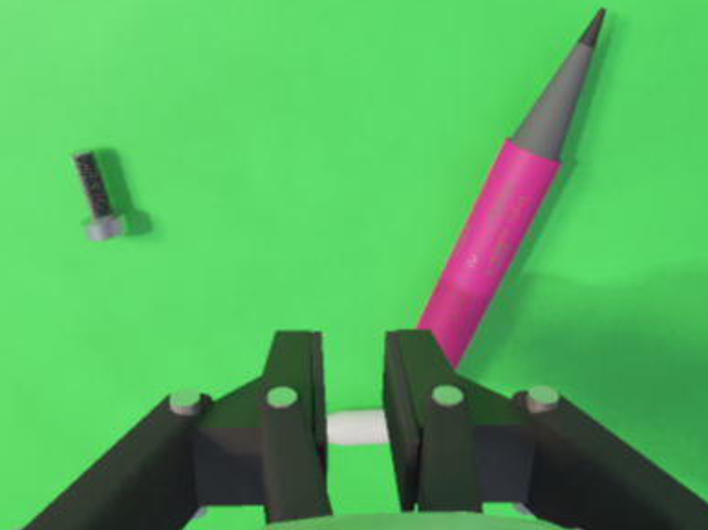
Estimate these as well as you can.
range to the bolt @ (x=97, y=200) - 0.177m
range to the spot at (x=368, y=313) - 0.202m
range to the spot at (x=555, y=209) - 0.192m
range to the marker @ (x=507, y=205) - 0.175m
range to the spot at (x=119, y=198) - 0.185m
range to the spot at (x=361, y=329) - 0.204m
